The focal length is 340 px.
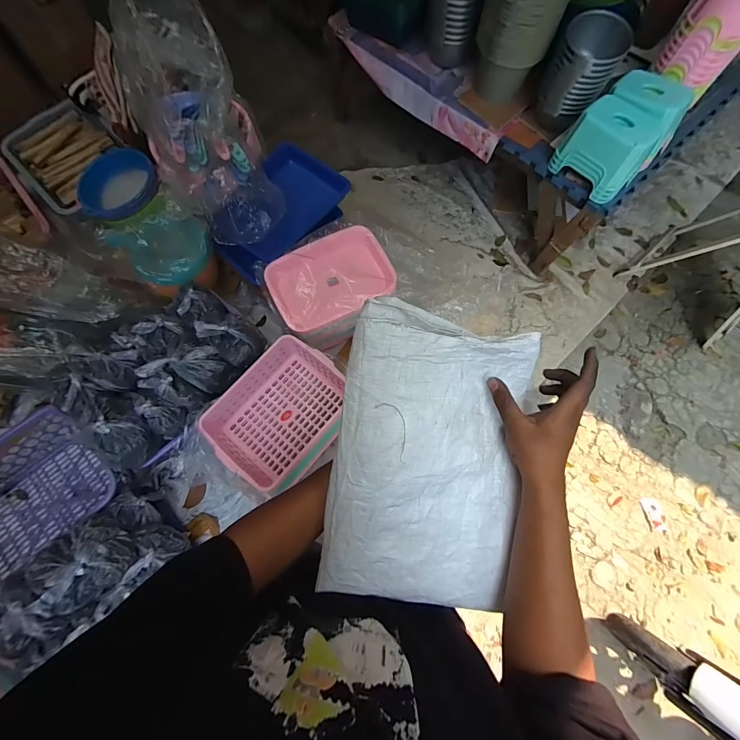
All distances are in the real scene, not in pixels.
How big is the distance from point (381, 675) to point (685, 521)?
1591 millimetres

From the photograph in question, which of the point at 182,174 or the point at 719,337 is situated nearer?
the point at 182,174

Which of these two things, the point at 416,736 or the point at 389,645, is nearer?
the point at 416,736

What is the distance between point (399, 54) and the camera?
131.4 centimetres

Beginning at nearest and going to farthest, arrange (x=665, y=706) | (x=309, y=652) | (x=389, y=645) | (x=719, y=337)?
(x=309, y=652) < (x=389, y=645) < (x=665, y=706) < (x=719, y=337)

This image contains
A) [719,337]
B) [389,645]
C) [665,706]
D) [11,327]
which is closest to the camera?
[389,645]

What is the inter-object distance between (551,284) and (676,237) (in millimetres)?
661

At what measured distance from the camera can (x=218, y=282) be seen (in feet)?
3.394

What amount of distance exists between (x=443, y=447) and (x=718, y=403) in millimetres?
1642

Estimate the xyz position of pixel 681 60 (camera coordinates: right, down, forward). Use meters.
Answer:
(0.961, -0.956, 1.042)

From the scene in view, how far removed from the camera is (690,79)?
1.083 metres

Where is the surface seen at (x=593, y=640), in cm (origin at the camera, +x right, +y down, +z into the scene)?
(77.9, 94.2, 117.5)

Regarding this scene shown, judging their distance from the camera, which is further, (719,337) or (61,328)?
(719,337)

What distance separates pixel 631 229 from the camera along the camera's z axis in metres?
1.571

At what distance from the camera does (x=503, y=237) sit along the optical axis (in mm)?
1579

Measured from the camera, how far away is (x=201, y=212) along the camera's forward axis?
33.37 inches

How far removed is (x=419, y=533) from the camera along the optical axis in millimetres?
399

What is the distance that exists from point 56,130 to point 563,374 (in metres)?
1.583

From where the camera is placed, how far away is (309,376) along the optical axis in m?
0.859

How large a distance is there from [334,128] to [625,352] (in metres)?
1.750

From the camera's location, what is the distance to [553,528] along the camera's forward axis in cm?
36.3

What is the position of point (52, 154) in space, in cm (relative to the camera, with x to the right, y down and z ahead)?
(-100.1, -67.8, 106.8)

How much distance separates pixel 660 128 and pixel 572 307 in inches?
26.15
